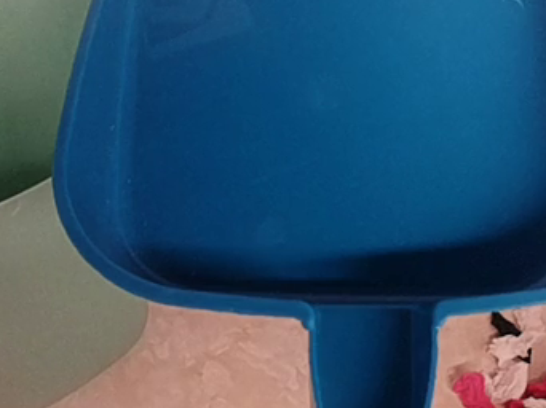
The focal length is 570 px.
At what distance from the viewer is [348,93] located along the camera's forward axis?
0.12 meters

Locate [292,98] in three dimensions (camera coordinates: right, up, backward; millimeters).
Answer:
(4, 24, -125)

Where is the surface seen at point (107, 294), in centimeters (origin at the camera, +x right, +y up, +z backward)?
(-10.7, -5.7, -35.0)

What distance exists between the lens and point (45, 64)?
0.40 metres

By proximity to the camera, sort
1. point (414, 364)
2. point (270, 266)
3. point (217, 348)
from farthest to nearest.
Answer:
point (217, 348)
point (270, 266)
point (414, 364)

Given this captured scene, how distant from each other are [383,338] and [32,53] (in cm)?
38.6

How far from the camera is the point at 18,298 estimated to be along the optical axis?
0.28 m

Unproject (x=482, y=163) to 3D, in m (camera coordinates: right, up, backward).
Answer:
(0.047, 0.009, -0.120)

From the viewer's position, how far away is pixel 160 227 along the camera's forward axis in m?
0.12

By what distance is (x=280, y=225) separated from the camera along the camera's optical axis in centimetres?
11.7

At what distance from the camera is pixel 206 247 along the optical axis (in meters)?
0.12

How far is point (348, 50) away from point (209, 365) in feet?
1.26

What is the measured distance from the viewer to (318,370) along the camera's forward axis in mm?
82

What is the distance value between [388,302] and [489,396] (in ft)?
1.48

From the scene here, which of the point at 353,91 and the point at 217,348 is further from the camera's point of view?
the point at 217,348

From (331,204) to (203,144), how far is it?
0.101ft

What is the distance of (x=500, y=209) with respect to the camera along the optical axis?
0.383 ft

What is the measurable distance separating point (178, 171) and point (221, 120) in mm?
15

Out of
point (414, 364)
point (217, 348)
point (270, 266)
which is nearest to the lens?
point (414, 364)

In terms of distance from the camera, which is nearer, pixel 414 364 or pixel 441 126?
pixel 414 364

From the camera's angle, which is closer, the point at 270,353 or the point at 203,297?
the point at 203,297

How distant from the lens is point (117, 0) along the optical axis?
0.12 m
